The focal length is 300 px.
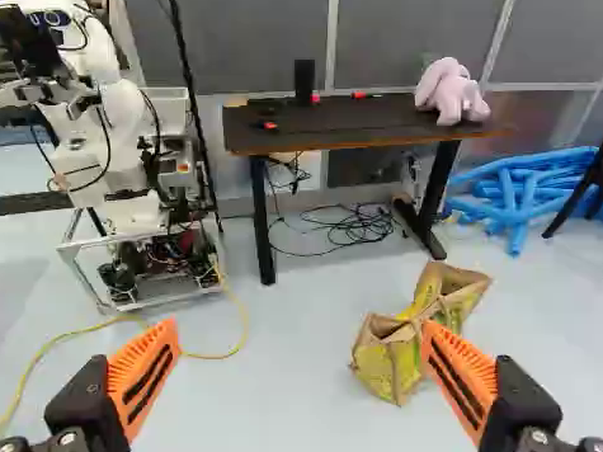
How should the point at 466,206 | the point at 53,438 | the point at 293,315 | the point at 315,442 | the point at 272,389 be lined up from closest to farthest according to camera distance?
1. the point at 53,438
2. the point at 315,442
3. the point at 272,389
4. the point at 293,315
5. the point at 466,206

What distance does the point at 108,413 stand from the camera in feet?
0.345

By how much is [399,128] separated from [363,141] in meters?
0.189

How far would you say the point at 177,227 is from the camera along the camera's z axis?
1.044m

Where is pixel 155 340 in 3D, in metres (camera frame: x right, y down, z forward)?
(-0.074, 0.058, 0.146)

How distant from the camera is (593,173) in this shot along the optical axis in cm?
146.5

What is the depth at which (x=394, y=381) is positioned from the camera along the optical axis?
0.882 meters

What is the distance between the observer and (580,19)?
1.603 meters

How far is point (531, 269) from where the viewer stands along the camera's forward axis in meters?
1.454

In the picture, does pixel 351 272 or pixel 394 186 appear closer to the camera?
pixel 351 272

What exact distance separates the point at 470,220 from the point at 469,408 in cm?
188.7

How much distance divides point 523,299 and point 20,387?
78.40 inches

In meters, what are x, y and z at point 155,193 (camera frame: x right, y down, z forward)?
(-0.476, -0.102, 1.008)

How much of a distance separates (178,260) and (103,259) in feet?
1.774

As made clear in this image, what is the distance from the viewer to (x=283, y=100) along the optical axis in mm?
1434

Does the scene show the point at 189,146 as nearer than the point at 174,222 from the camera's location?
No

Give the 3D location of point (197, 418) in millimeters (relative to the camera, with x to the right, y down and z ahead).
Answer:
(-328, 605, 880)

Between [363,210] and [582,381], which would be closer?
[582,381]

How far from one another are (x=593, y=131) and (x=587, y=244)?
0.896 meters

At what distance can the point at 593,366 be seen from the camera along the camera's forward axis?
40.40 inches

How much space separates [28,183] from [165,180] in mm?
1809

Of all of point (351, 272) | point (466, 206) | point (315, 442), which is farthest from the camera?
point (466, 206)

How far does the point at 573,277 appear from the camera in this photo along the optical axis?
1411mm
